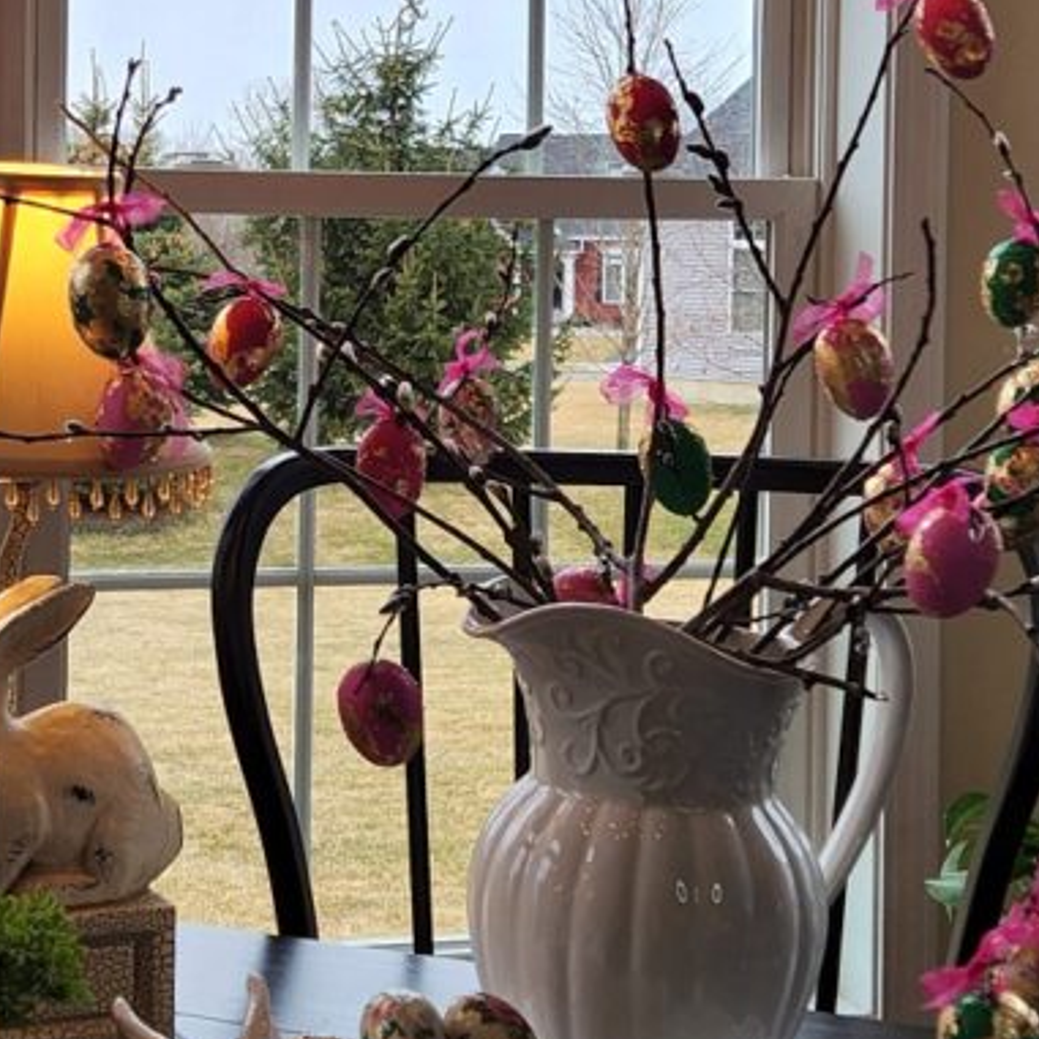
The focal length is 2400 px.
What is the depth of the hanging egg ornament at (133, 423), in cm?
130.1
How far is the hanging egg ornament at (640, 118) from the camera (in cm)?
124.5
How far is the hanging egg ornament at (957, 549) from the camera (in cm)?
106.2
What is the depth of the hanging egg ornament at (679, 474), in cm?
125.2
